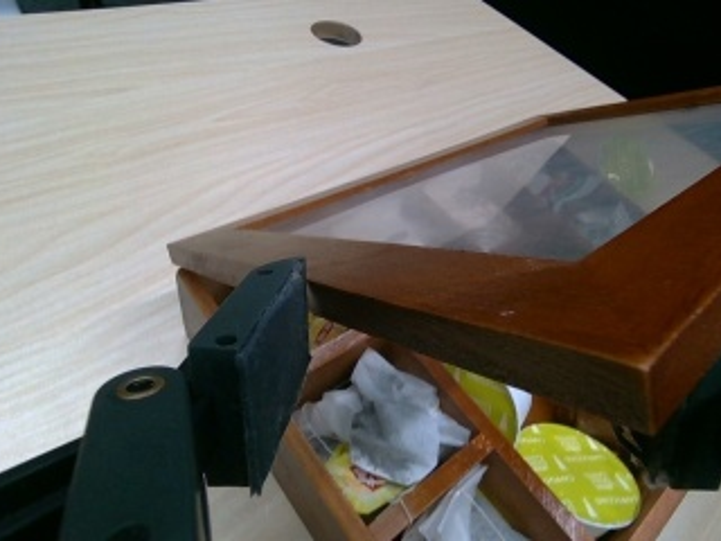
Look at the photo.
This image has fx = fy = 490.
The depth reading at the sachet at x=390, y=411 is 18.2 centimetres.
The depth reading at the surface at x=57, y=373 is 22.6 centimetres.
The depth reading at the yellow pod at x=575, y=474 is 19.2 centimetres.
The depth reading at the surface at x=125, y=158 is 31.5 centimetres.
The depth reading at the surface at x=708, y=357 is 6.0 centimetres.
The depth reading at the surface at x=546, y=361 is 6.1 centimetres.
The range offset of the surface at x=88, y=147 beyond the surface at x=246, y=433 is 24.1 centimetres.
